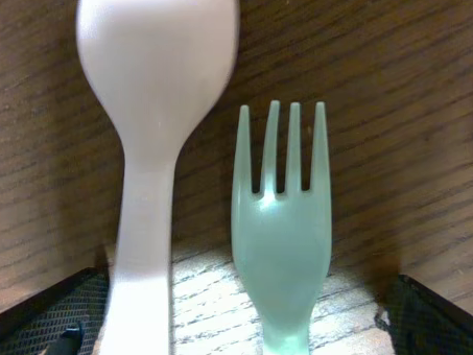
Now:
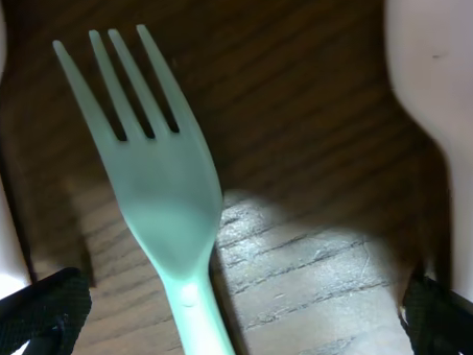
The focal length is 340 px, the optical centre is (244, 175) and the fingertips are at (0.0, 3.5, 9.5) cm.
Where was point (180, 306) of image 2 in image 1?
out of view
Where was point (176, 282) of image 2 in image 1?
[277, 332]
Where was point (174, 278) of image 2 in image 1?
[276, 328]
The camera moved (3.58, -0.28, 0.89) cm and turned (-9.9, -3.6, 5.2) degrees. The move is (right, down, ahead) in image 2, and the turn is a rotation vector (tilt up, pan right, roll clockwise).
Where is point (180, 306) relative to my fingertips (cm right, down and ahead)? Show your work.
In image 1: out of view, so can't triangulate
Depth by eye ≈ 8.8 cm
Right of the camera = (x - centre x) · depth / focal length = (180 - 244) · 8.8 / 340 = -1.7 cm
Down from the camera = (y - centre y) · depth / focal length = (306 - 175) · 8.8 / 340 = 3.4 cm
Offset = (right, down, depth) - fingertips = (-1.7, 3.4, 8.8) - (0.0, 3.5, 9.5) = (-1.7, -0.1, -0.7) cm
Between the fingers? yes
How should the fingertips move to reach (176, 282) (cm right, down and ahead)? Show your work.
In image 1: (277, 332)
Lens distortion: small
Without the rotation = (277, 332) rotated by (9.9, 3.6, -5.2) degrees = (307, 262)
Parallax in x = 307 - 176 = 131 px
Pixels from centre = 307 - 244 = 63 px
Depth = (focal length · move right - pixels from centre · move ahead) / parallax = (340 · 3.58 - 63 · 0.89) / 131 = (1217.2 - 56.07) / 131 = 1161.13 / 131 = 8.9 cm
Right of the camera = (x - centre x) · depth / focal length = (176 - 244) · 8.9 / 340 = -1.8 cm
Down from the camera = (y - centre y) · depth / focal length = (282 - 175) · 8.9 / 340 = 2.8 cm
Offset = (right, down, depth) - fingertips = (-1.8, 2.8, 8.9) - (0.0, 3.5, 9.5) = (-1.8, -0.7, -0.6) cm
Between the fingers? yes
